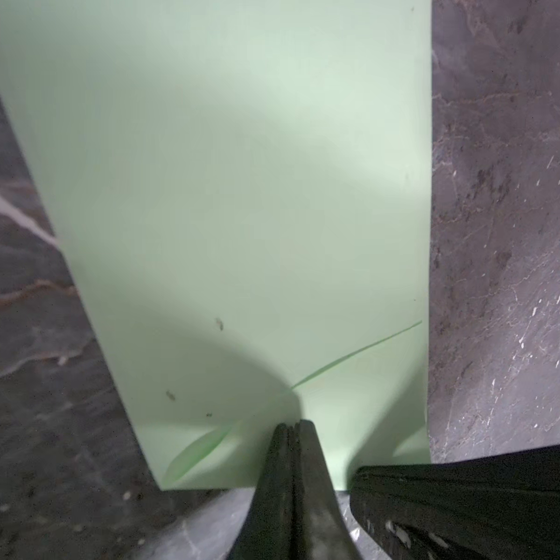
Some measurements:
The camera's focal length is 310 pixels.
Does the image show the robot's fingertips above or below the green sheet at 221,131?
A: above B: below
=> B: below
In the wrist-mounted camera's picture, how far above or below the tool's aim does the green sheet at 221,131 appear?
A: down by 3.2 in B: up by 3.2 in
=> B: up by 3.2 in
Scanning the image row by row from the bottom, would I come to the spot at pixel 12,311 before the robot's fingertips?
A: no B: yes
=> A: no
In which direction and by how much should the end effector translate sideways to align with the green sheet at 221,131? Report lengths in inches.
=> left by 0.6 in
